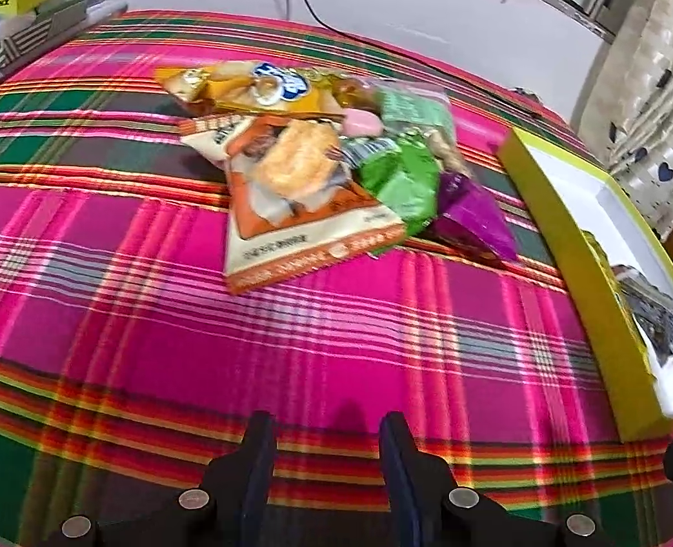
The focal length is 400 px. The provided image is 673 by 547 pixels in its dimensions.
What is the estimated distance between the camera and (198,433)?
125mm

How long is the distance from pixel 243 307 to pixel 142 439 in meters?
0.07

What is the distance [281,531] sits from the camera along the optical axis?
0.11m

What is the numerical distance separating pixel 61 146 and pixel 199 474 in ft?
0.75

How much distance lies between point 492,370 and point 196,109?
23.1cm

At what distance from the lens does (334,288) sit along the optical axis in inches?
7.29

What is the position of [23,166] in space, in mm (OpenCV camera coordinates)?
(-198, -77, 190)

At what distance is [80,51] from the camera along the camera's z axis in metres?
0.33

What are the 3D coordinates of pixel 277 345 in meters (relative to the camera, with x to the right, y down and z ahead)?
(-0.024, 0.029, 0.157)

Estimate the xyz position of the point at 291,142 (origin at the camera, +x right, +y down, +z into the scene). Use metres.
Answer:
(-0.019, -0.057, 0.166)

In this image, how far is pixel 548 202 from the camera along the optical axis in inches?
10.47

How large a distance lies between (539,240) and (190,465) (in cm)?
27.1

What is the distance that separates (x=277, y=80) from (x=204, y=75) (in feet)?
0.16

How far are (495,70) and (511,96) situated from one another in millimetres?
206

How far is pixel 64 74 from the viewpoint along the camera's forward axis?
0.28 m

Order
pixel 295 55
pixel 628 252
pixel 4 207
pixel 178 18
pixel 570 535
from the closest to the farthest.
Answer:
pixel 570 535 < pixel 4 207 < pixel 628 252 < pixel 295 55 < pixel 178 18

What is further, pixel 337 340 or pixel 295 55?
pixel 295 55

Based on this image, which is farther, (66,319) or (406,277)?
(406,277)

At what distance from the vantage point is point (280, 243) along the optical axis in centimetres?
16.5

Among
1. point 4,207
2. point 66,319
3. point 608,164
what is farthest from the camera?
point 608,164

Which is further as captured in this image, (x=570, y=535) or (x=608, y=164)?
(x=608, y=164)

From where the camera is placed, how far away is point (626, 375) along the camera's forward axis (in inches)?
6.86

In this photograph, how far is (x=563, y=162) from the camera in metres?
0.35
